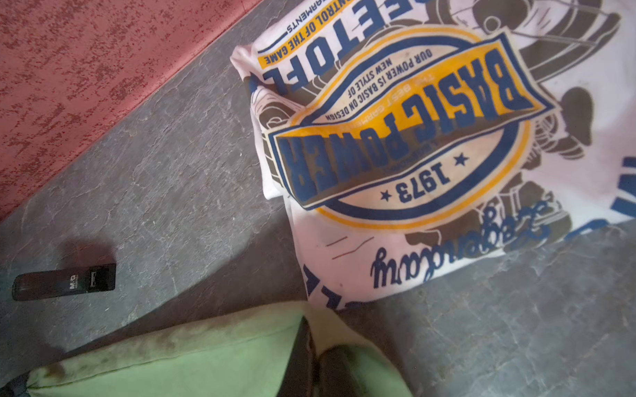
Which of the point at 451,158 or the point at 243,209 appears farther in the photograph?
the point at 243,209

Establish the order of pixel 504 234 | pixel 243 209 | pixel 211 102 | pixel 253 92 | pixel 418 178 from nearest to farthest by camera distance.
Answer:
pixel 504 234 < pixel 418 178 < pixel 253 92 < pixel 243 209 < pixel 211 102

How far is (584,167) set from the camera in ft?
0.41

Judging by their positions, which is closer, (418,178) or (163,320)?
(418,178)

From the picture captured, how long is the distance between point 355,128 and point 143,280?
0.27 metres

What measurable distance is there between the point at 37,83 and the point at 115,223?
17.0cm

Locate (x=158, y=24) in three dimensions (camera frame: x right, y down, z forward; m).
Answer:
(-0.182, -0.186, 0.259)

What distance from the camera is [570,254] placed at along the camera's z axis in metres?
0.15

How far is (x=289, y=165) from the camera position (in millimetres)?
164

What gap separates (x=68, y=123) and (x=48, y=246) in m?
0.17

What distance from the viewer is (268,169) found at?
17.9cm

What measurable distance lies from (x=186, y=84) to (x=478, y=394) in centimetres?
38.4

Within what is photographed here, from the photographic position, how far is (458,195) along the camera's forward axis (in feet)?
0.46

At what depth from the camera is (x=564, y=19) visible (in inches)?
5.40

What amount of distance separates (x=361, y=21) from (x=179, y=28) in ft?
0.76

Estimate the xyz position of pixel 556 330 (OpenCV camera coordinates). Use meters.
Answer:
(0.145, 0.075, 0.146)

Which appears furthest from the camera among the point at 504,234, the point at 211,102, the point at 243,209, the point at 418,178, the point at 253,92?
the point at 211,102

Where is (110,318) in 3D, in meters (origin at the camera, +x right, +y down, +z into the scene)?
(-0.240, 0.131, 0.265)

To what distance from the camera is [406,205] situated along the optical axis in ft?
0.51

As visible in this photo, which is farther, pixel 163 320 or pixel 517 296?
pixel 163 320

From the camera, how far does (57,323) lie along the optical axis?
0.960 feet

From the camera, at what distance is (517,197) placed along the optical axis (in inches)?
5.07

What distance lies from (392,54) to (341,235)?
123mm
